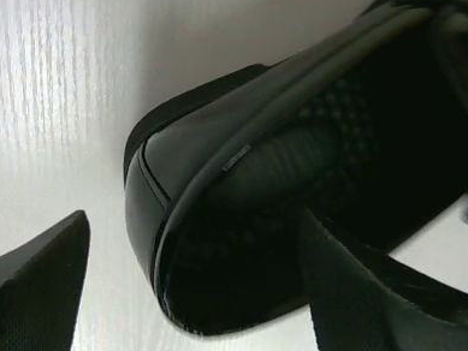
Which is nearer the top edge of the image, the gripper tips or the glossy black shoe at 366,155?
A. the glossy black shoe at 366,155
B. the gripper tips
A. the glossy black shoe at 366,155
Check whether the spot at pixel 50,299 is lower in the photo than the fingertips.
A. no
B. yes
B. yes
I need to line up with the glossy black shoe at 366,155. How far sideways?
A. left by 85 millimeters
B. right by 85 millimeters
B. right by 85 millimeters
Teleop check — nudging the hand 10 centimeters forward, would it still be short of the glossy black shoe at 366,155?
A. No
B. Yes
A. No
